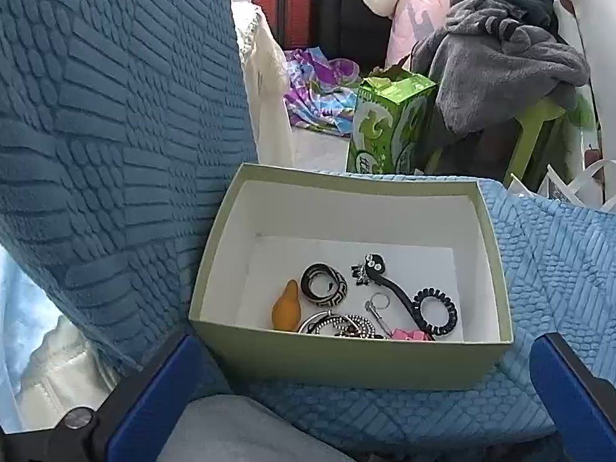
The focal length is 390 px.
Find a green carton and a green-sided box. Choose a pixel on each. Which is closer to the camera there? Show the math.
Green carton: at (395, 98), depth ≈ 82.5 cm
Green-sided box: at (279, 221), depth ≈ 42.7 cm
Comparison: 42.7 < 82.5
Closer: green-sided box
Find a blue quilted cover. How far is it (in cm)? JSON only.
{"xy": [96, 6], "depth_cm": 14.8}
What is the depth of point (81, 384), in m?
0.18
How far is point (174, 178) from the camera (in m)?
0.27
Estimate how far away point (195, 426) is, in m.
0.21
